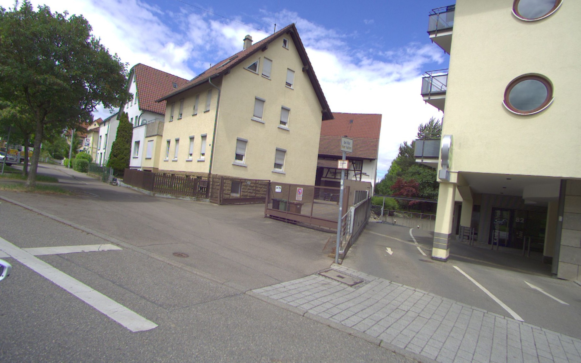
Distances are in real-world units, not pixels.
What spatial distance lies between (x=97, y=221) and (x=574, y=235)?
45.9 feet

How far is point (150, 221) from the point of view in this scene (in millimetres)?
9418

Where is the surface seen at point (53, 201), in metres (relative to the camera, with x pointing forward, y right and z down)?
(10.50, -8.40, 0.41)

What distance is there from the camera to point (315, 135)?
24.0 meters

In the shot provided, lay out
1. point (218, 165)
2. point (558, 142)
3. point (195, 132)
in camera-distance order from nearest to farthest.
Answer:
point (558, 142) < point (218, 165) < point (195, 132)

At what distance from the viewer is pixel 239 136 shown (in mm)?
19452

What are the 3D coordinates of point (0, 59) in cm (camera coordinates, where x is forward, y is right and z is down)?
(1042, -1016, -438)

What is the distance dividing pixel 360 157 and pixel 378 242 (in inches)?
996

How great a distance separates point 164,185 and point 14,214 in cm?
1029

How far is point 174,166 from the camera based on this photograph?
914 inches

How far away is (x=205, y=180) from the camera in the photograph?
60.2 ft

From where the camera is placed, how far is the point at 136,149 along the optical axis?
30.4 meters

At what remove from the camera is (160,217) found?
10.4 m

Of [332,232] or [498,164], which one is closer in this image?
[498,164]

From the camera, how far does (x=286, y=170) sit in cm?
2227

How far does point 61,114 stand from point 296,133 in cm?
1426

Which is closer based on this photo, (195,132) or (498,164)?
(498,164)

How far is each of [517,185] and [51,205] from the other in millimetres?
17326

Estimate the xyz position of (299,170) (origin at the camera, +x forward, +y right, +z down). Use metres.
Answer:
(23.16, 0.61, -1.42)

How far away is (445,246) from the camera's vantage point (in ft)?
32.5

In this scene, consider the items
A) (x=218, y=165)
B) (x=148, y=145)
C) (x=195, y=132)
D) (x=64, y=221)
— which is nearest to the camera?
(x=64, y=221)

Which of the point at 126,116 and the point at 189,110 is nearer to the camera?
the point at 189,110

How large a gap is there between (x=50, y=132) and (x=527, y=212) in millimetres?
28293
